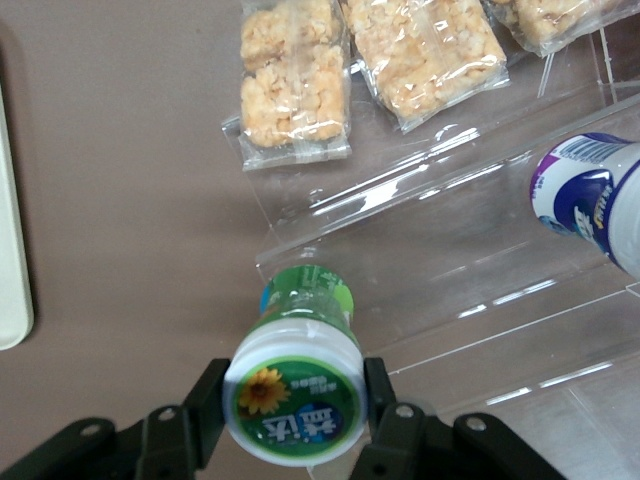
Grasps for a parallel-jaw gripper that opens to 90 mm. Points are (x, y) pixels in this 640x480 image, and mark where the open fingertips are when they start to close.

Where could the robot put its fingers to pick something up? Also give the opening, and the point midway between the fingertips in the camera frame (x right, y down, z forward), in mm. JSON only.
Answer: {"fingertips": [[315, 211], [334, 247]], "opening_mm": 31, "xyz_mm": [0, -8, 293]}

